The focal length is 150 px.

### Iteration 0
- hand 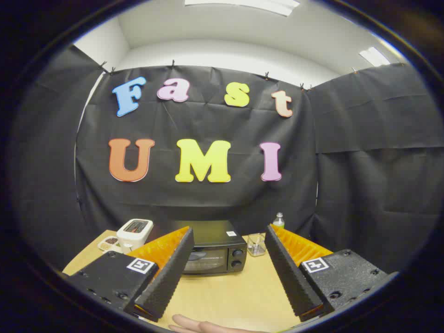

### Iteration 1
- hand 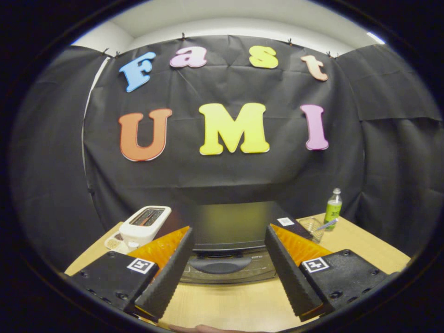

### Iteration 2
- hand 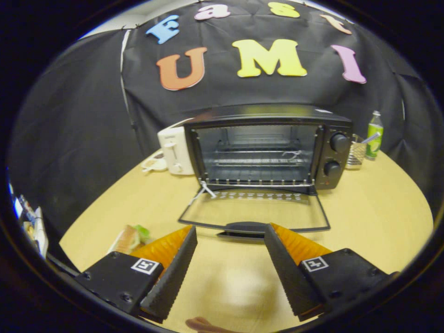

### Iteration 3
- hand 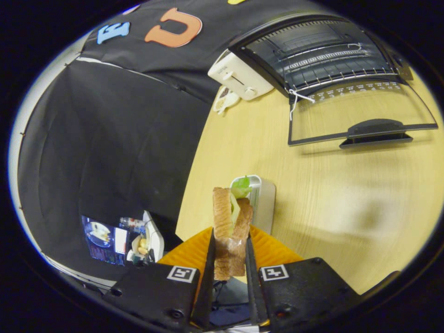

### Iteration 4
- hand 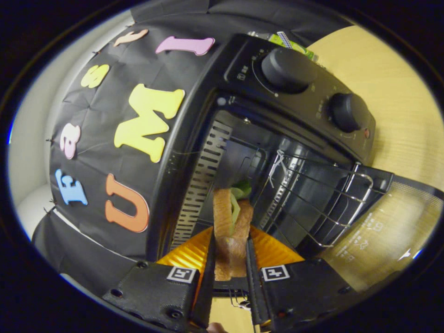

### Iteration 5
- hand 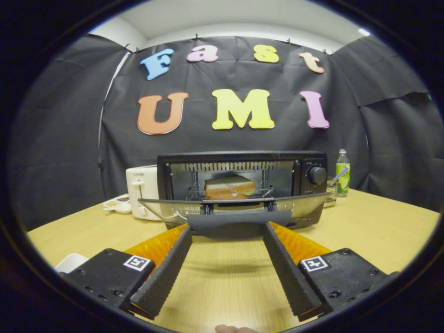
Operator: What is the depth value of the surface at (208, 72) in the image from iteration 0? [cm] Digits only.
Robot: 101
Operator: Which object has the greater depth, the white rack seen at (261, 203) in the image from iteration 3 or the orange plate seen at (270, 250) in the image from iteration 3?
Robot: white rack
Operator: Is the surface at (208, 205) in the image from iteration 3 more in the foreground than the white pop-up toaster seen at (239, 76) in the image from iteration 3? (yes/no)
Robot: No.
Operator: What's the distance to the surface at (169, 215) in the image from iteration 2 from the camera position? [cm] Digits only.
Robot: 31
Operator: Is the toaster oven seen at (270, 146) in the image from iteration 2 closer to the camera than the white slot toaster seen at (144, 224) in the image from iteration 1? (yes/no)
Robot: No.
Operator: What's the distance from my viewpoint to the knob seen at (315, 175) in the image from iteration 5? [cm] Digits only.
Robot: 24
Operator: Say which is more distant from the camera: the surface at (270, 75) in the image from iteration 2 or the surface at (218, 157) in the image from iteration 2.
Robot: surface at (270, 75) in the image from iteration 2
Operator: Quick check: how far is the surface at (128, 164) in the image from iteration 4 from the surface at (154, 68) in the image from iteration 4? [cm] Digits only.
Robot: 54
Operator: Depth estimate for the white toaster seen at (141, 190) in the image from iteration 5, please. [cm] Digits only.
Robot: 34
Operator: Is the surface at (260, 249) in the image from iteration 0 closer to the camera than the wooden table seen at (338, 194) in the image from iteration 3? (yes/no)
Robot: No.
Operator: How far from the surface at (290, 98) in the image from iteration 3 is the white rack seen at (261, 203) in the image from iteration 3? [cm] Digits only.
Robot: 24
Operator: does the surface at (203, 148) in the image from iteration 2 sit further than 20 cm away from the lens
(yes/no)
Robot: Yes.
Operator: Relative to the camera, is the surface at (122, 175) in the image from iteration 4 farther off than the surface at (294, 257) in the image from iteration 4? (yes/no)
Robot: Yes.
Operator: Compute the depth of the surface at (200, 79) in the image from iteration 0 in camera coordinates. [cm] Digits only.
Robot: 99
